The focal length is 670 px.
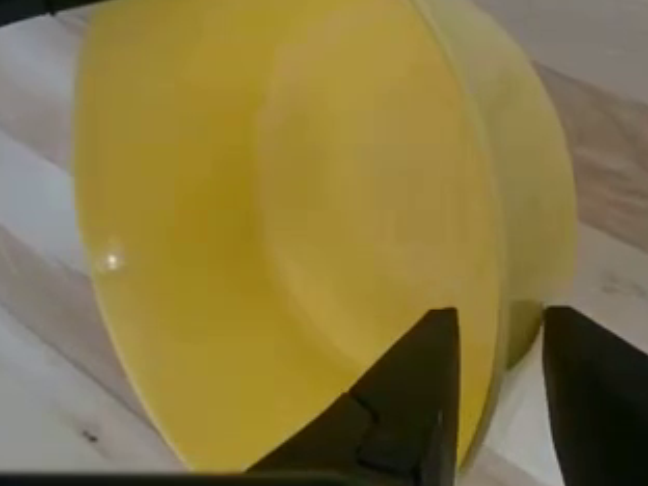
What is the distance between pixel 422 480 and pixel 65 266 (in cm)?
33.2

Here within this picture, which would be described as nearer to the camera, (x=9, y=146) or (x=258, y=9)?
(x=258, y=9)

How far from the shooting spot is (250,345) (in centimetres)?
17.0

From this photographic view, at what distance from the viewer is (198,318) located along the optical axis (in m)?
0.171

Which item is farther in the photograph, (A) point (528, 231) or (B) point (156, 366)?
(B) point (156, 366)

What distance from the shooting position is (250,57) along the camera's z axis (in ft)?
0.524

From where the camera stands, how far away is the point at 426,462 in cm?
6.3

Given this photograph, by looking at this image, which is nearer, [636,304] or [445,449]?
[445,449]

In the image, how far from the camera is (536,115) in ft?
0.354

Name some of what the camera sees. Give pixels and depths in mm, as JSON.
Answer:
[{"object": "bowl", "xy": [295, 200], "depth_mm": 172}]

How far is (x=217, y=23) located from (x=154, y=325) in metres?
0.071

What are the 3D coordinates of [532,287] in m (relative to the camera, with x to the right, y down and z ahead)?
(0.031, 0.007, 0.097)

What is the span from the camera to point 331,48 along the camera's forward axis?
0.152 meters

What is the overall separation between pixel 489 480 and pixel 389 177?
13.8cm

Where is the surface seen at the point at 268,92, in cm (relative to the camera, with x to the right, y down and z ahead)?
(-1.3, -3.6, 16.6)

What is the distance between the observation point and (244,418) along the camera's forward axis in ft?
0.522

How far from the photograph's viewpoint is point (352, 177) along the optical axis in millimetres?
160

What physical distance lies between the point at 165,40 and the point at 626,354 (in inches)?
4.59
